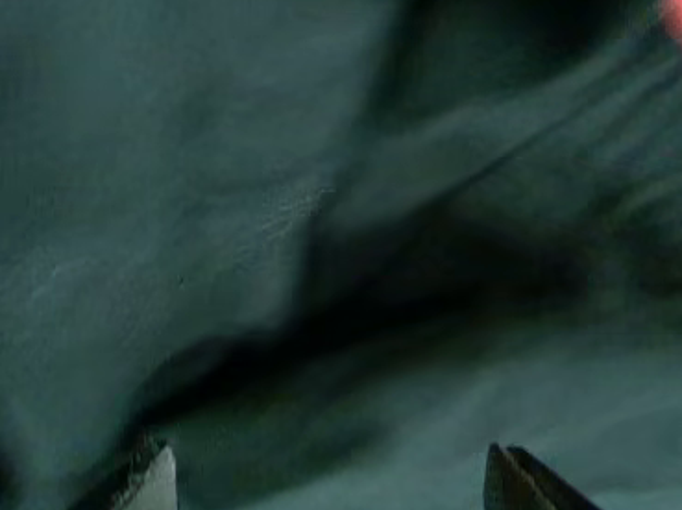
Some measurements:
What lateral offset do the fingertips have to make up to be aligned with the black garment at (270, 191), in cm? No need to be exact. Roughly 2cm to the left for the black garment at (270, 191).
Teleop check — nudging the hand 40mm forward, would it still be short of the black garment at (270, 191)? Yep
